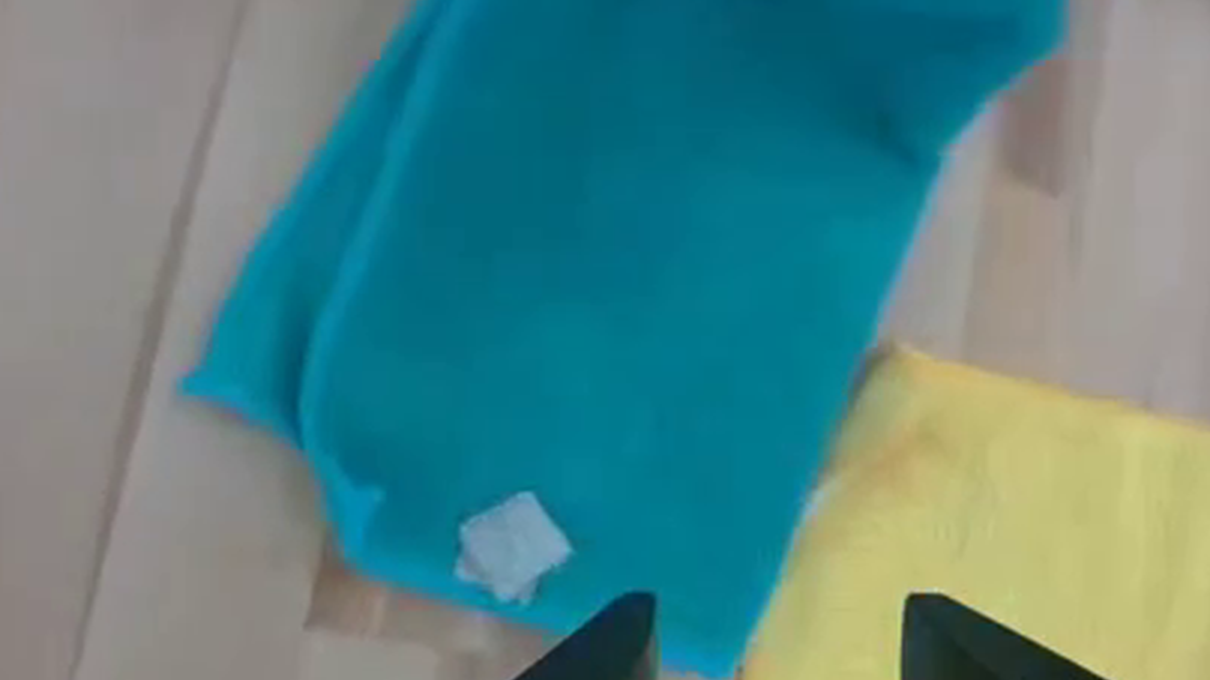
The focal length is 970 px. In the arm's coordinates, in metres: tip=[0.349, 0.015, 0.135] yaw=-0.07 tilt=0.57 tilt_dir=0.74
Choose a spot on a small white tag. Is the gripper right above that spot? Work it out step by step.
Small white tag: pixel (516, 546)
Spot straight below the gripper: (499, 561)
Offset right in the image: about 0.004 m
Offset up in the image: about 0.003 m
Image right, in the arm's axes = (cos(yaw), sin(yaw)) = (cos(-0.07), sin(-0.07)) = (0.998, -0.070)
Image up, in the arm's axes = (-sin(yaw), cos(yaw)) = (0.070, 0.998)
Move = offset right * image right + offset up * image up = 0.004 * (0.998, -0.070) + 0.003 * (0.070, 0.998) = (0.004, 0.003) m
New position = tip + move = (0.349, 0.015) + (0.004, 0.003) = (0.353, 0.018) m
Distance to move = sqrt(0.004^2 + 0.003^2) = 0.005 m
Lined up (within 0.02 m)? 0.005 < 0.02, so yes
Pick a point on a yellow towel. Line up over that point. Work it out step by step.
Yellow towel: pixel (1175, 546)
Spot straight below the gripper: (499, 561)
Offset right in the image: about 0.246 m
Offset up in the image: about -0.002 m
Image right, in the arm's axes = (cos(yaw), sin(yaw)) = (cos(-0.07), sin(-0.07)) = (0.998, -0.070)
Image up, in the arm's axes = (-sin(yaw), cos(yaw)) = (0.070, 0.998)
Move = offset right * image right + offset up * image up = 0.246 * (0.998, -0.070) + (-0.002) * (0.070, 0.998) = (0.245, -0.019) m
New position = tip + move = (0.349, 0.015) + (0.245, -0.019) = (0.594, -0.004) m
Distance to move = sqrt(0.245^2 + (-0.019)^2) = 0.246 m
Lined up already (within 0.02 m)? 0.246 >= 0.02, so no
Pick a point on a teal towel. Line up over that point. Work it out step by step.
Teal towel: pixel (576, 259)
Spot straight below the gripper: (499, 561)
Offset right in the image: about 0.021 m
Offset up in the image: about 0.078 m
Image right, in the arm's axes = (cos(yaw), sin(yaw)) = (cos(-0.07), sin(-0.07)) = (0.998, -0.070)
Image up, in the arm's axes = (-sin(yaw), cos(yaw)) = (0.070, 0.998)
Move = offset right * image right + offset up * image up = 0.021 * (0.998, -0.070) + 0.078 * (0.070, 0.998) = (0.026, 0.076) m
New position = tip + move = (0.349, 0.015) + (0.026, 0.076) = (0.375, 0.091) m
Distance to move = sqrt(0.026^2 + 0.076^2) = 0.080 m
Lined up already (within 0.02 m)? 0.080 >= 0.02, so no
